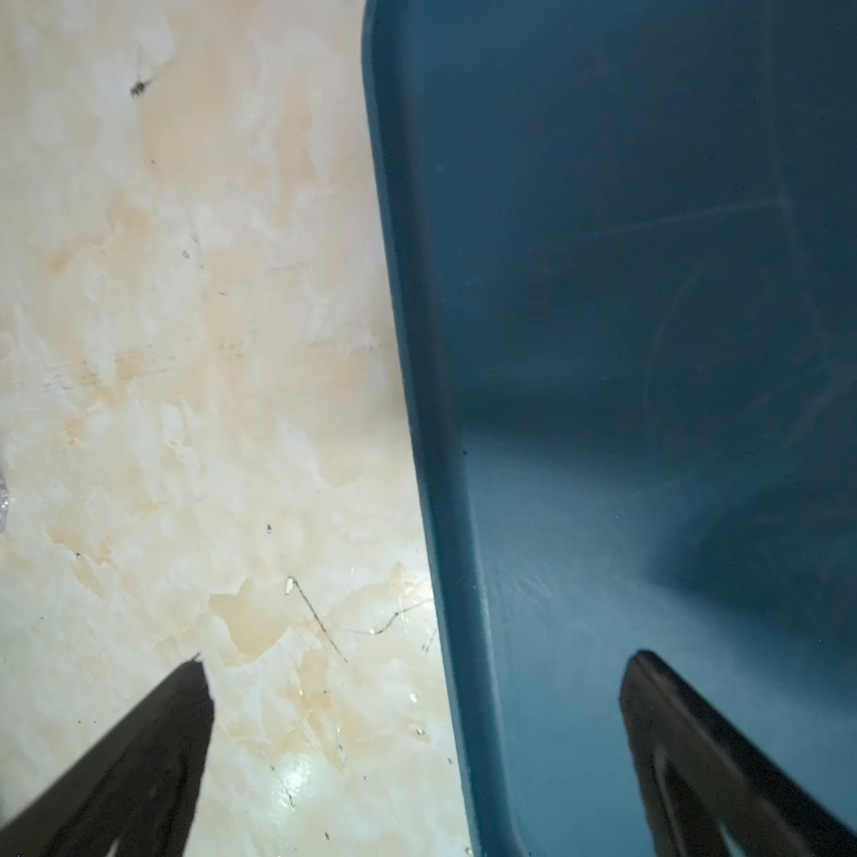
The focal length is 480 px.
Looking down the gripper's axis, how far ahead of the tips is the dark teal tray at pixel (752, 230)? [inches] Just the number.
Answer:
1.7
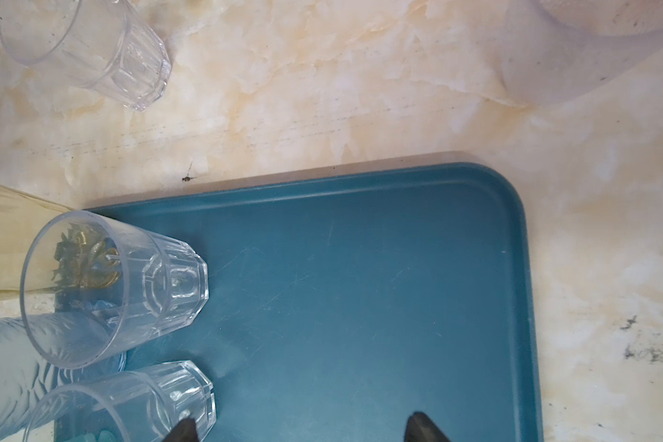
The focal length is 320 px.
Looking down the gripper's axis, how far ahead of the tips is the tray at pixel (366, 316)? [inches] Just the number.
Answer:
4.7
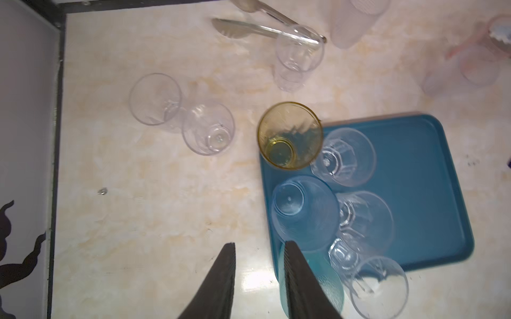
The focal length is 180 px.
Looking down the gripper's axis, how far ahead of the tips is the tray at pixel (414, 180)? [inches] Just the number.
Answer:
9.0
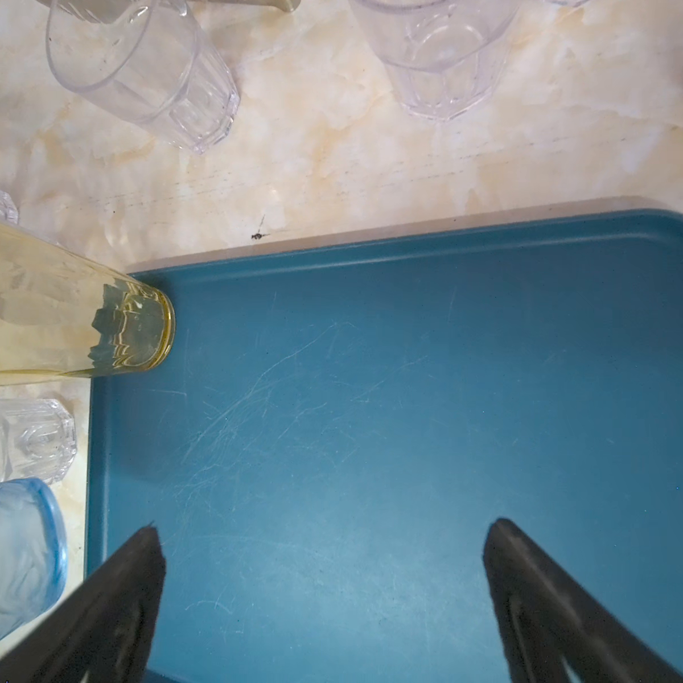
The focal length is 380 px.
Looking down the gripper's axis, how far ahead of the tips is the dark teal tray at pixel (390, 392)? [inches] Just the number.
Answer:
4.8
